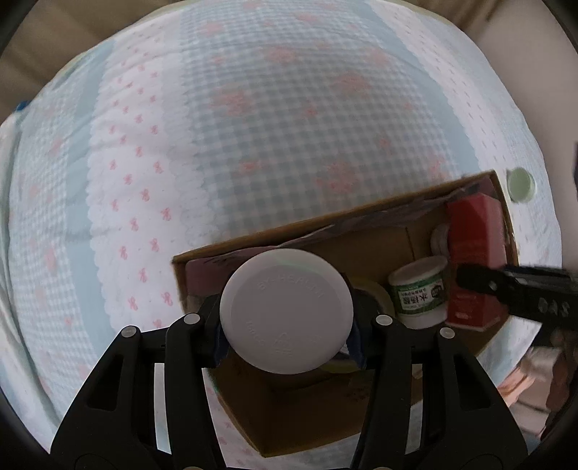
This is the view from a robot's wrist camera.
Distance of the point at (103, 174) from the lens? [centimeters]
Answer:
About 21.2 centimeters
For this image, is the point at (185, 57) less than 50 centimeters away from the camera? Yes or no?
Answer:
Yes
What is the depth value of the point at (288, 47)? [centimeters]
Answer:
About 26.4 centimeters
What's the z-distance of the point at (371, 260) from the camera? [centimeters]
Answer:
About 22.5 centimeters
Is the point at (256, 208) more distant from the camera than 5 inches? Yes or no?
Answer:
Yes
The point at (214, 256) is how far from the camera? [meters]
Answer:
About 0.132 meters
